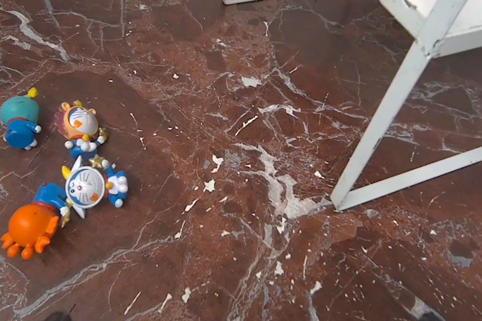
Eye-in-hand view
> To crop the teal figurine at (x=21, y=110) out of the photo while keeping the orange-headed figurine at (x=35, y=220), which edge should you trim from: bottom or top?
Top
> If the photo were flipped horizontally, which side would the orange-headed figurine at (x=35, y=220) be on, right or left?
Right
